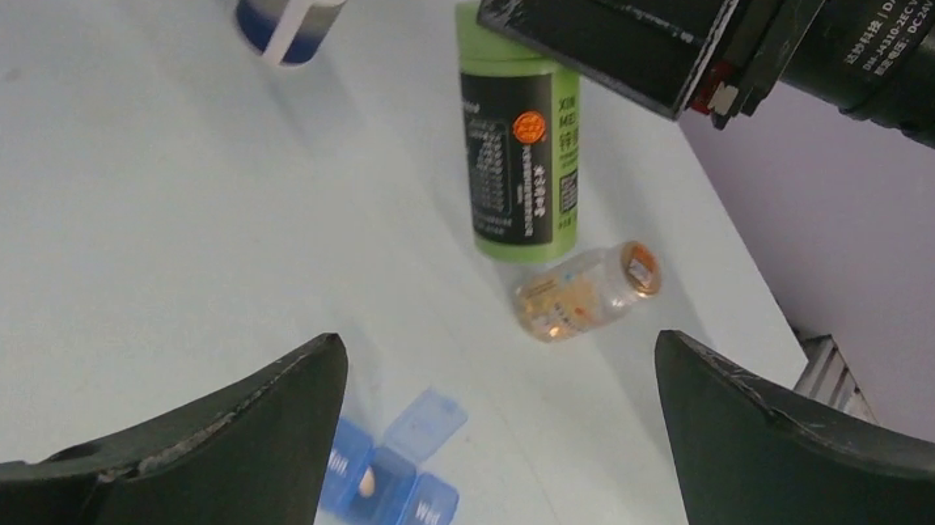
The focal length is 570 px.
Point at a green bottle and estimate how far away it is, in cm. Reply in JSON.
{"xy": [519, 84], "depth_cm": 20.3}
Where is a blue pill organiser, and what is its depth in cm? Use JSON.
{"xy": [406, 508], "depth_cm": 28.1}
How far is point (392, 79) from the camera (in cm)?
40.4
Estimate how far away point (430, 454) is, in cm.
29.3
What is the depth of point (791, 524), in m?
0.077
